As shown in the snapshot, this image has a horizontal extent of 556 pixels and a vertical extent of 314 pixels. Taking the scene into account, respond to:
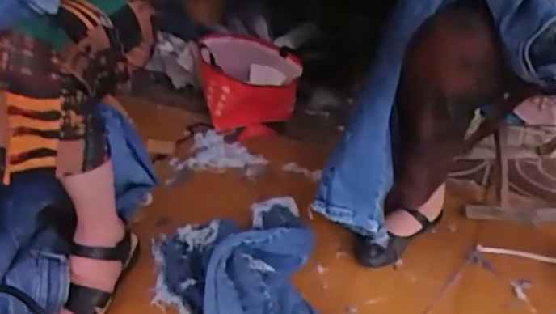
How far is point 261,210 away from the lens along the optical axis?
3.985ft

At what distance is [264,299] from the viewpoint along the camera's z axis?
0.843m

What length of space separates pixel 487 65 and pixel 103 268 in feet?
2.403

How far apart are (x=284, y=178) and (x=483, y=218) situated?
0.465 m

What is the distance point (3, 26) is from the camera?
2.376ft

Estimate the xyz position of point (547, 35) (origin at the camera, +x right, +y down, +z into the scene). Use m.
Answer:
(0.393, -0.177, 0.831)

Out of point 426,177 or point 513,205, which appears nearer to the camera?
point 426,177

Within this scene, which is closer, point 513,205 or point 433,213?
point 433,213

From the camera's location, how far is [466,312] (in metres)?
0.999

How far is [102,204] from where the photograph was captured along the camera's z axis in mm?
948

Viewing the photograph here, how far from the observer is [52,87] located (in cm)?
75.8

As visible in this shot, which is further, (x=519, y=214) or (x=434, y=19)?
(x=519, y=214)

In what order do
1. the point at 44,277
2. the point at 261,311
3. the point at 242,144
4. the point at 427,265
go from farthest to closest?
the point at 242,144 → the point at 427,265 → the point at 44,277 → the point at 261,311

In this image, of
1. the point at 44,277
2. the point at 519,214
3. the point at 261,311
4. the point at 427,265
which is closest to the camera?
the point at 261,311

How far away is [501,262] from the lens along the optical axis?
1.121m

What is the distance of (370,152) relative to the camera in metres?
1.003

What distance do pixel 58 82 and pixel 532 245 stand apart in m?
0.936

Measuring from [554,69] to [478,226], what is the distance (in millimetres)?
501

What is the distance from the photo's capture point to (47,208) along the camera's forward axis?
38.49 inches

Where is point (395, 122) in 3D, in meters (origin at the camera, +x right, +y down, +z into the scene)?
(0.202, -0.059, 0.978)

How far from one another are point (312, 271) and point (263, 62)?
3.042 ft

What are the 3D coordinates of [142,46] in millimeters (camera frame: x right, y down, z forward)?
(-263, -214, 1107)

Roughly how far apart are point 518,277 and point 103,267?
30.19 inches
